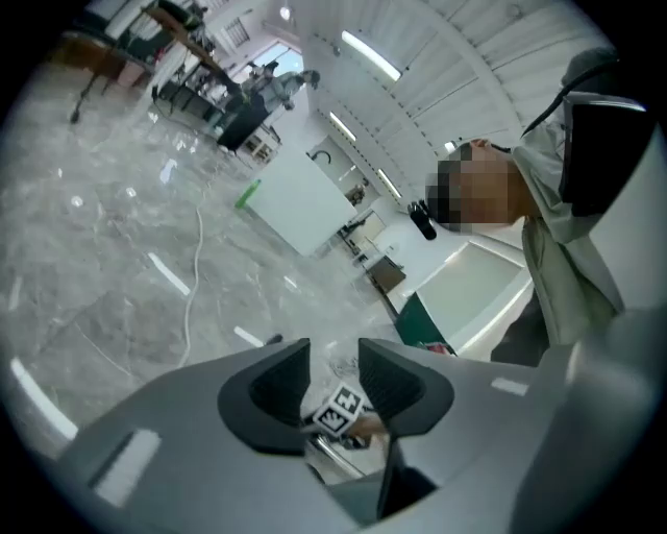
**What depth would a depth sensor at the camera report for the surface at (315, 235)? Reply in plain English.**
The surface at (315, 235) lies at roughly 1.175 m from the camera.

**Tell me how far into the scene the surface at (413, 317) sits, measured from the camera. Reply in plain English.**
The range from the camera to the surface at (413, 317) is 2.126 m.

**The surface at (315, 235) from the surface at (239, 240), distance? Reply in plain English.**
The distance from the surface at (315, 235) to the surface at (239, 240) is 0.588 m.

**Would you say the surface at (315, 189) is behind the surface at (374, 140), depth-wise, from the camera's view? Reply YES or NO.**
NO

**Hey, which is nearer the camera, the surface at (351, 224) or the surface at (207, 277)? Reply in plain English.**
Of the surface at (351, 224) and the surface at (207, 277), nearest the camera position is the surface at (207, 277).

